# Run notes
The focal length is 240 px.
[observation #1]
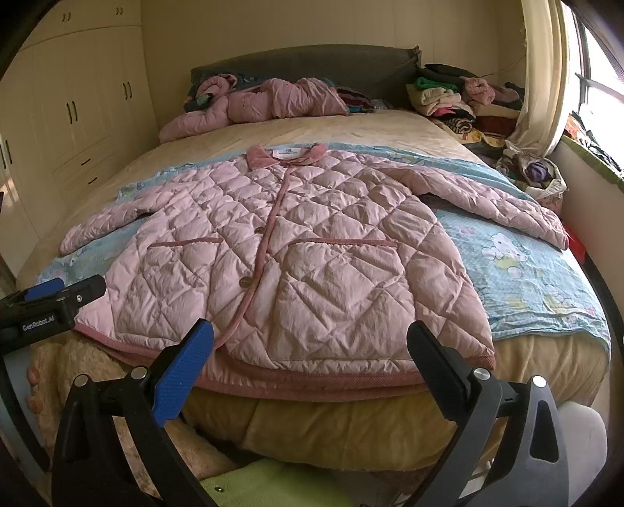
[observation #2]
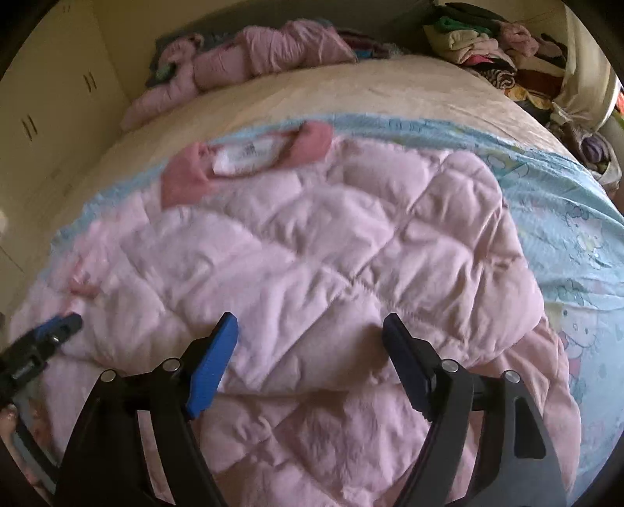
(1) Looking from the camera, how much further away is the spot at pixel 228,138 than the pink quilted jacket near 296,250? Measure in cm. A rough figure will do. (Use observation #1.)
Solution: 79 cm
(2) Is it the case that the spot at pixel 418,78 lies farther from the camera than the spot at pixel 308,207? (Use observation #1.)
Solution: yes
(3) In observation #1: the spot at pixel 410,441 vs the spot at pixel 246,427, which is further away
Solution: the spot at pixel 246,427
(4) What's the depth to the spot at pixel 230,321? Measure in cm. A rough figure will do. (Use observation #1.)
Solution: 24 cm
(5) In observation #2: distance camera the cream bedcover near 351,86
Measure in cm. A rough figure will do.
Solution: 54 cm
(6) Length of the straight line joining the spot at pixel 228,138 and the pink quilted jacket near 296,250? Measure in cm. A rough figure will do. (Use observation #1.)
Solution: 108 cm
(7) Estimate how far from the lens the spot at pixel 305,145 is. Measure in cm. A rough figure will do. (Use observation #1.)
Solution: 72 cm
